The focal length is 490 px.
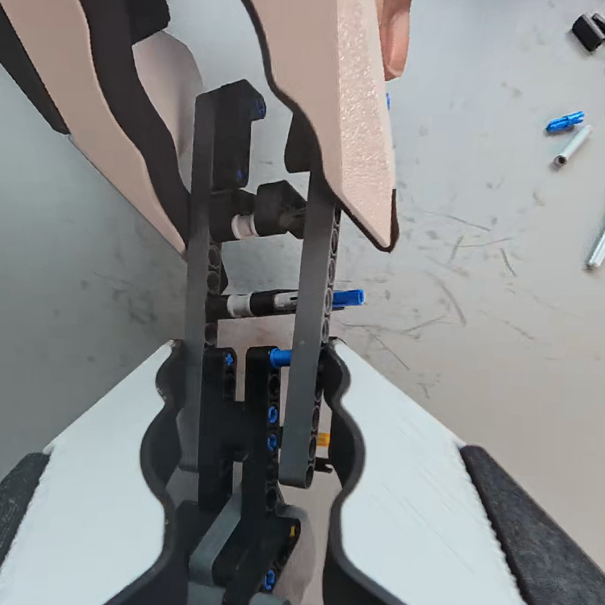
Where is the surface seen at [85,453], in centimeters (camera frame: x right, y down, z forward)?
(-4.1, 2.9, 8.4)

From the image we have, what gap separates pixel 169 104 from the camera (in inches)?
6.70

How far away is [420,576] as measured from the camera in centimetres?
6.5

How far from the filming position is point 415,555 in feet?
0.224

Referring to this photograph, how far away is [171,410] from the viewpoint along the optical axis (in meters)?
0.100

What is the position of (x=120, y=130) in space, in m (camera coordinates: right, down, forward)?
(-0.052, -0.045, 0.142)

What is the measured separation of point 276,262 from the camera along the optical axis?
218 mm

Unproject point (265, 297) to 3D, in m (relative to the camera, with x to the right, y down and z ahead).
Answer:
(-0.012, 0.001, 0.142)

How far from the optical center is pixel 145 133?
0.148 m

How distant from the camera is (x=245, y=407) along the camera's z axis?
0.453ft

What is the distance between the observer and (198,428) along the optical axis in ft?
0.449

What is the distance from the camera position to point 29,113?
22.5 centimetres
